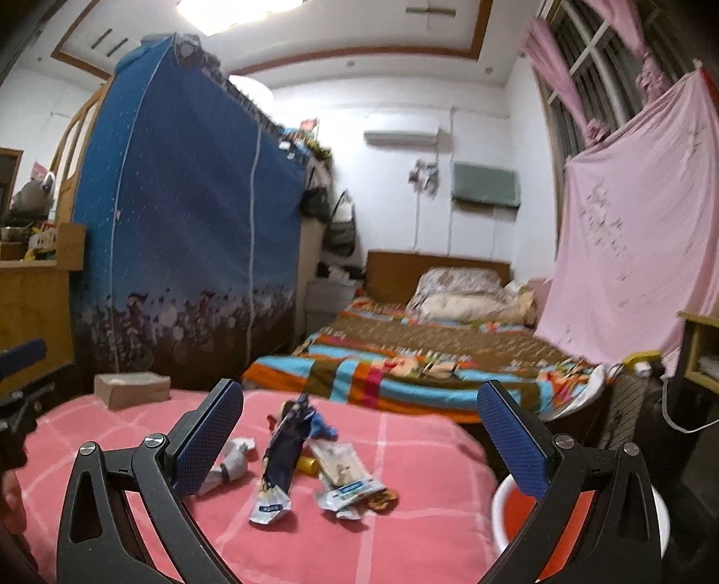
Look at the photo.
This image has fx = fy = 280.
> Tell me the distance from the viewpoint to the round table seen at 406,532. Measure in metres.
0.161 m
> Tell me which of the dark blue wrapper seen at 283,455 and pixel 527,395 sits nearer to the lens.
The dark blue wrapper seen at 283,455
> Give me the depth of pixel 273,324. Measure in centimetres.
168.8 cm
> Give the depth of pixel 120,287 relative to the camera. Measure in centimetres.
63.0 cm
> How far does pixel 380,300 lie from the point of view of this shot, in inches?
104.7 in
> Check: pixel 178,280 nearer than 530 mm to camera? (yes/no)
No
